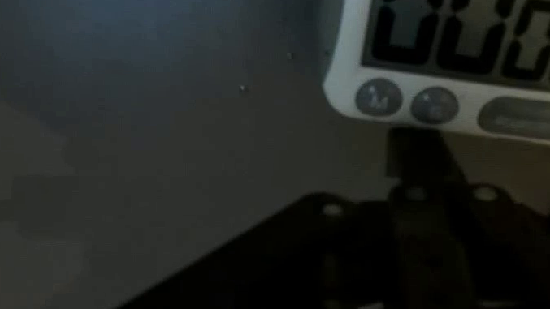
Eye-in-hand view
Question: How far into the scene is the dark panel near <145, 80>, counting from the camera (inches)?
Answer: 7.5 inches

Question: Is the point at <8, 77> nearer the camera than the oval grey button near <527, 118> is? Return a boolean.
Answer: false

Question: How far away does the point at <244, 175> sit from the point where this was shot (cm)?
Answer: 20.5 centimetres

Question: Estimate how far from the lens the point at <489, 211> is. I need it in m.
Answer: 0.120 metres

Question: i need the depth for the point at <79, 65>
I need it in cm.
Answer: 19.1 centimetres

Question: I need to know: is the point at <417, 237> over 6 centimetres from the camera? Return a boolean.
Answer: true

